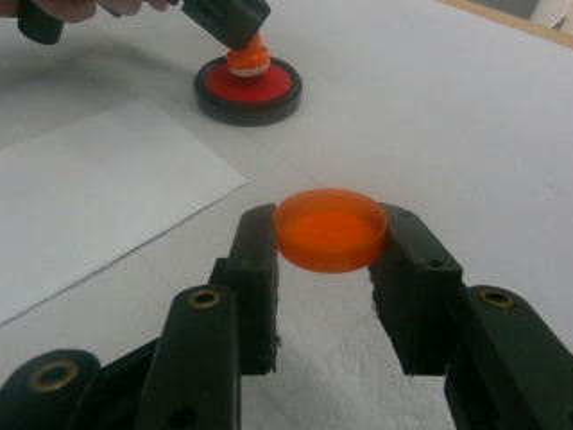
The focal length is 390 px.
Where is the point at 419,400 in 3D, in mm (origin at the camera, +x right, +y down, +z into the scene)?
(46, 64, 134)

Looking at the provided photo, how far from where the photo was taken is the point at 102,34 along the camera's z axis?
0.31m

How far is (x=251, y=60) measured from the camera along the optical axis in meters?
0.23

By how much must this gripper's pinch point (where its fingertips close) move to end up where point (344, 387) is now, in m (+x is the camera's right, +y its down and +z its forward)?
(0.010, 0.054, 0.024)

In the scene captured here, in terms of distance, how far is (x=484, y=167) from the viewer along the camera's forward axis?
8.69 inches

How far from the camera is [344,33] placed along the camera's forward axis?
1.092ft

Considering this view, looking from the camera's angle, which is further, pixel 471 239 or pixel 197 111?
pixel 197 111

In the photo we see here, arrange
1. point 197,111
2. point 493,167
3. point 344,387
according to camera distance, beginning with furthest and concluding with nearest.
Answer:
point 197,111, point 493,167, point 344,387

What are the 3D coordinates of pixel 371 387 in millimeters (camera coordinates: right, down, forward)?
(30, 61, 136)

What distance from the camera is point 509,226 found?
0.625 ft

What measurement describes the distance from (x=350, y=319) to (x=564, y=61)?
1.023 feet

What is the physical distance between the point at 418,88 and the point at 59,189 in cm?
23.6

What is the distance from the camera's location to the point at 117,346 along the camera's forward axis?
14.2 cm

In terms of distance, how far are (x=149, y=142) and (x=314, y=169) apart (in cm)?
9.4

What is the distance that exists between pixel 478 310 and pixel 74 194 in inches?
7.39

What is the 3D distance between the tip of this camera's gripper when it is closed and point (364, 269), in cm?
6.4

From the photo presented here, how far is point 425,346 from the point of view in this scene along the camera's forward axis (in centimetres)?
7.3

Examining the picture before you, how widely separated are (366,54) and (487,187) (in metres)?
0.16

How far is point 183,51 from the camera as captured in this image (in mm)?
296

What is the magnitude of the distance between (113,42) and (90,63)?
3.6 cm

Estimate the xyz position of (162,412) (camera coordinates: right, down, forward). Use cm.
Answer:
(-1.5, 2.4, 4.7)

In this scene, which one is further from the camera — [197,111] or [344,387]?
[197,111]

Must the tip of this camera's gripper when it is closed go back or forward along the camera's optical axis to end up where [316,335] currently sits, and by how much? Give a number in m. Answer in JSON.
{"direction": "forward", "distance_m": 0.036}

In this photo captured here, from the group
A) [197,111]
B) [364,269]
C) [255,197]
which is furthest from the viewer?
[197,111]

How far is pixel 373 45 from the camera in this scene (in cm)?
32.0

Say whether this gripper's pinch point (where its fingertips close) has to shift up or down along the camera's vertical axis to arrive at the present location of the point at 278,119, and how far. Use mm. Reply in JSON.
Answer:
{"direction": "up", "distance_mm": 65}

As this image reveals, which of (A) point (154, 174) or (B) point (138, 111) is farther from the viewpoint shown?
(B) point (138, 111)
